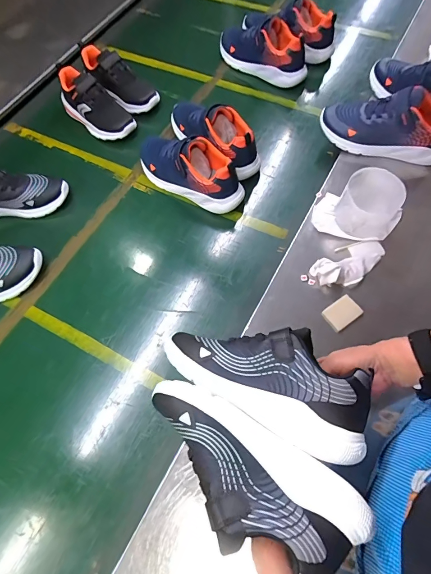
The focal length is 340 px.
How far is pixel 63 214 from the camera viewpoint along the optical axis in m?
0.707

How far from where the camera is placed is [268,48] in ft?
2.562

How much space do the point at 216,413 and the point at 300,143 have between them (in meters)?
0.635

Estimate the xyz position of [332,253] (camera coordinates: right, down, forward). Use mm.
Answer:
(210, -61, 616)

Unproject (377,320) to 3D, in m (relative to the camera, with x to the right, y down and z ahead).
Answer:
(0.265, 0.054, 0.560)

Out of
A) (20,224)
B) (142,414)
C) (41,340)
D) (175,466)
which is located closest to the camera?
(175,466)

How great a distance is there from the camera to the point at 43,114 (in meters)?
0.806

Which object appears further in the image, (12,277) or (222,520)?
(12,277)

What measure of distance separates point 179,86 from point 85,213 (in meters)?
0.452

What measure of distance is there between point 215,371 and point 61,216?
0.506m

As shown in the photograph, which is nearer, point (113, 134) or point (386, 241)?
point (386, 241)

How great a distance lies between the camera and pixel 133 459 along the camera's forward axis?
50.6 cm

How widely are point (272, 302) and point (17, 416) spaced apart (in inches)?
17.45

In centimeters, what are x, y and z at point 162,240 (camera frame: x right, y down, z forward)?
(-10.4, -9.2, 67.2)

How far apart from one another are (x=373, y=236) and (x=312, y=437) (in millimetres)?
399

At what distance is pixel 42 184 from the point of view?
0.682 m

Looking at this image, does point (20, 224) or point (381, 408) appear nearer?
point (381, 408)

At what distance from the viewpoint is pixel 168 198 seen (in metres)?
0.715

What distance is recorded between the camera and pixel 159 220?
690 mm

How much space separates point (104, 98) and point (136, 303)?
480 millimetres

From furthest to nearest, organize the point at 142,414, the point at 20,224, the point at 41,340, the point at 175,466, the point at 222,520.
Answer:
the point at 20,224 > the point at 41,340 > the point at 142,414 > the point at 175,466 > the point at 222,520

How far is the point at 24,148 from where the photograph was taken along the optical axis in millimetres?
792

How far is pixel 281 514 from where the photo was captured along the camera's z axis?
0.303m
